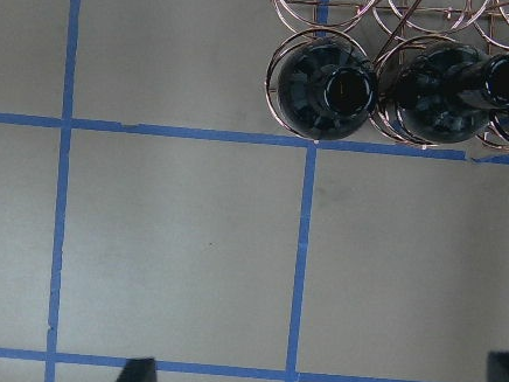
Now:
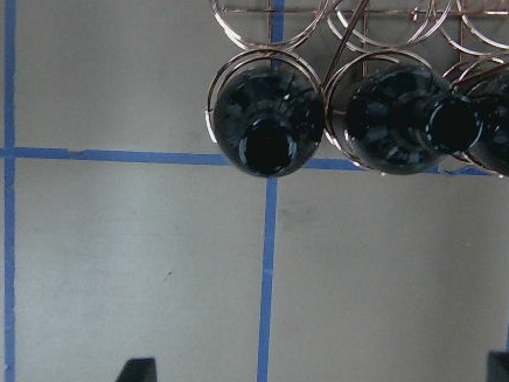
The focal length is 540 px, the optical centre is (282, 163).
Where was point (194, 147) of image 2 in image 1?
[240, 126]
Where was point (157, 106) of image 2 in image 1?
[207, 86]
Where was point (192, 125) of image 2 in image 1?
[238, 106]
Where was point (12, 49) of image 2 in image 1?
[76, 27]
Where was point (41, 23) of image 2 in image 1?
[105, 5]
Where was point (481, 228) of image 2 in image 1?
[503, 213]
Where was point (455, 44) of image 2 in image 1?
[488, 38]
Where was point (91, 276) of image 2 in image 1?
[136, 243]
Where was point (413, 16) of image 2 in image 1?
[447, 15]
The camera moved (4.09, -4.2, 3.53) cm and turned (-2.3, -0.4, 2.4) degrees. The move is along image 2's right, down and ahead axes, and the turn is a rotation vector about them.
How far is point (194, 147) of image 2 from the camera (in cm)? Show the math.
Match in image 1: (240, 126)
Lens distortion: small
Without the rotation = (240, 126) rotated by (2.3, 0.4, -2.4) degrees = (242, 106)
Parallax in x = 242 - 194 = 48 px
Pixels from centre = 242 - 282 = -40 px
Depth = (focal length · move right - pixels from centre · move ahead) / parallax = (540 · 4.09 - (-40) · 3.53) / 48 = (2208.6 - (-141.2)) / 48 = 2349.8 / 48 = 49.0 cm
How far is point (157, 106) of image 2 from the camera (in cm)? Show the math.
Match in image 1: (207, 86)
Lens distortion: small
Without the rotation = (207, 86) rotated by (2.3, 0.4, -2.4) degrees = (207, 67)
Parallax in x = 207 - 157 = 50 px
Pixels from centre = 207 - 282 = -75 px
Depth = (focal length · move right - pixels from centre · move ahead) / parallax = (540 · 4.09 - (-75) · 3.53) / 50 = (2208.6 - (-264.75)) / 50 = 2473.35 / 50 = 49.5 cm
